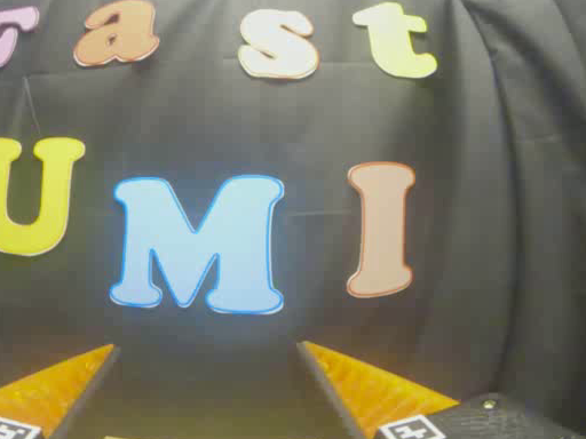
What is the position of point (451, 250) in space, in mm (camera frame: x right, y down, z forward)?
(355, 86, 763)

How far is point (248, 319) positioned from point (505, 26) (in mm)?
1021

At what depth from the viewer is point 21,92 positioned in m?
0.619

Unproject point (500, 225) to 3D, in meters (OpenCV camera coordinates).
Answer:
(0.502, 0.032, 0.781)

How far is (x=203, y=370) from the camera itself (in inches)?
25.71

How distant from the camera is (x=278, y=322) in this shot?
0.687 meters

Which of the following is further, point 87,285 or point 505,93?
point 505,93

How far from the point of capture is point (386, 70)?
0.753m

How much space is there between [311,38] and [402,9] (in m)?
0.284

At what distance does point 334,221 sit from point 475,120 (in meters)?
0.441

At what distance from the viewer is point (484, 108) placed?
0.770 m

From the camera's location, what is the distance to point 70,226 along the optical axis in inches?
24.76

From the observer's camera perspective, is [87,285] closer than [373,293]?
Yes

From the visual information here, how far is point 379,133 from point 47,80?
75.9cm

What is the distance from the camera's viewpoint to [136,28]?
673 mm

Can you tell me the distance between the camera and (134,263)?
25.47 inches

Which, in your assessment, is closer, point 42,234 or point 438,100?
point 42,234

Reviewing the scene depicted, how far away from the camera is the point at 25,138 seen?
2.029 ft

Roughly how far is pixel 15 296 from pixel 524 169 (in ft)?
3.891

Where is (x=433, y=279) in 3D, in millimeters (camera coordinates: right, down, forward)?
(313, 154, 763)

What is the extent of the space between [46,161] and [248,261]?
47.9 centimetres
